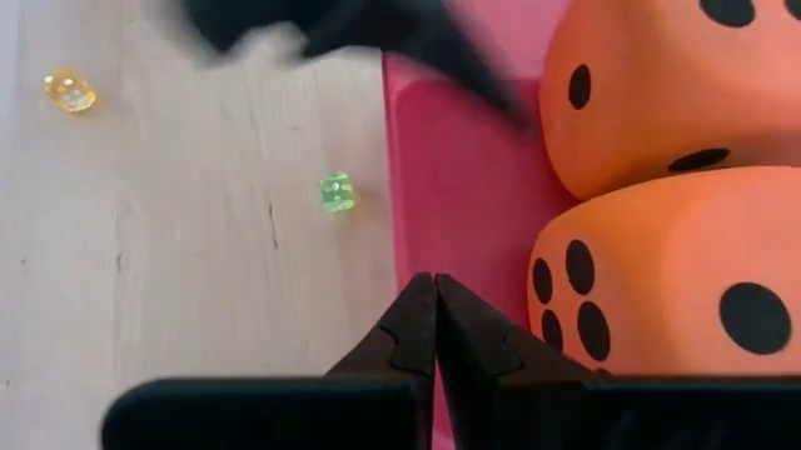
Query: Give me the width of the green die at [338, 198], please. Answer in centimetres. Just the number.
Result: 1.4
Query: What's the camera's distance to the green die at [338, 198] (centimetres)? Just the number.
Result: 17.8
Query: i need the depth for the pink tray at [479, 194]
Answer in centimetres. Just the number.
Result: 18.8
